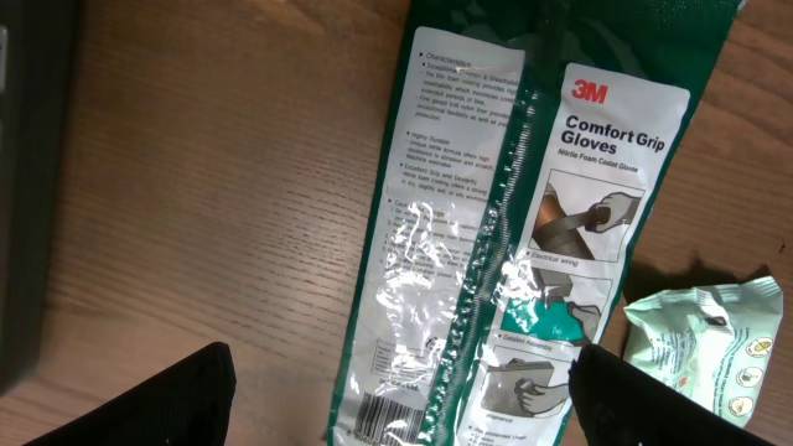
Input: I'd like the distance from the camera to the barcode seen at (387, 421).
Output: Maybe 0.229 m.
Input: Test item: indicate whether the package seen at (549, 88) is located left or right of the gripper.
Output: My answer: right.
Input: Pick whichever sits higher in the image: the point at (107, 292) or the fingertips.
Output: The point at (107, 292) is higher in the image.
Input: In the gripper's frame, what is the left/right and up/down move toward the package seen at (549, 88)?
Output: The sideways and vertical offset from the gripper's axis to the package seen at (549, 88) is 0.067 m right and 0.048 m up.
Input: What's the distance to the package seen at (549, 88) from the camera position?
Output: Depth: 0.177 m.
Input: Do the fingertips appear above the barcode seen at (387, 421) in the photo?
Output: Yes.
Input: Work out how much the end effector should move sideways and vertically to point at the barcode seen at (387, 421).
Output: 0.006 m left and 0.130 m down, then it's aligned.
